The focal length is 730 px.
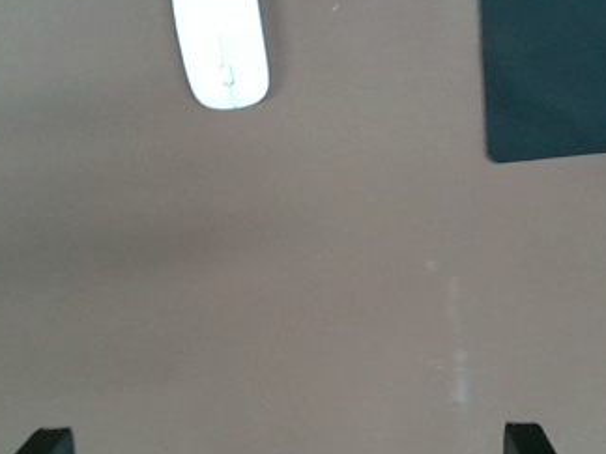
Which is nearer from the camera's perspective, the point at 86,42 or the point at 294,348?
the point at 86,42

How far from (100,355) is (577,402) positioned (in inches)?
15.83

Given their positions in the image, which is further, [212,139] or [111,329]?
[111,329]

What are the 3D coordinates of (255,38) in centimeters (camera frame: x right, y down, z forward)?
(-3.3, -13.3, 50.4)

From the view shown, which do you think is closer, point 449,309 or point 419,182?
point 419,182

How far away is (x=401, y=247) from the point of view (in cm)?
57.1

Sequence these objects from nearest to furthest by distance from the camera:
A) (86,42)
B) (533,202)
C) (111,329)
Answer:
(86,42)
(533,202)
(111,329)

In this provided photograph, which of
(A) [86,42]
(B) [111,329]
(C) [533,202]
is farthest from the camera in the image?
(B) [111,329]

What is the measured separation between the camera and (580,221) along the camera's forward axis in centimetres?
56.0

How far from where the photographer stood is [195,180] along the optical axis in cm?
55.5

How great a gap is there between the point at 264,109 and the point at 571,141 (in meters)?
0.233

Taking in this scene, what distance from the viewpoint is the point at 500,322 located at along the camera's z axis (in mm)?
594

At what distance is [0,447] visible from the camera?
646 mm

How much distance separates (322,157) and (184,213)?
4.55 inches

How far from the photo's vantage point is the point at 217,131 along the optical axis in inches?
21.29

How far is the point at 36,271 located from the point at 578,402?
1.512ft

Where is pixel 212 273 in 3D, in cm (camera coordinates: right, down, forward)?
(-7.1, 3.6, 58.3)

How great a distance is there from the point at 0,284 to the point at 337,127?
0.295 metres

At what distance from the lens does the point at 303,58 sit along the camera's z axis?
52.0 centimetres

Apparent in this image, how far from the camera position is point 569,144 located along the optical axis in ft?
1.763

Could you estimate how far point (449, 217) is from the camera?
0.562 m

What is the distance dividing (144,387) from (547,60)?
415 mm

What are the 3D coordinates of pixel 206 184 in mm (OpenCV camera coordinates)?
(-73, -34, 556)
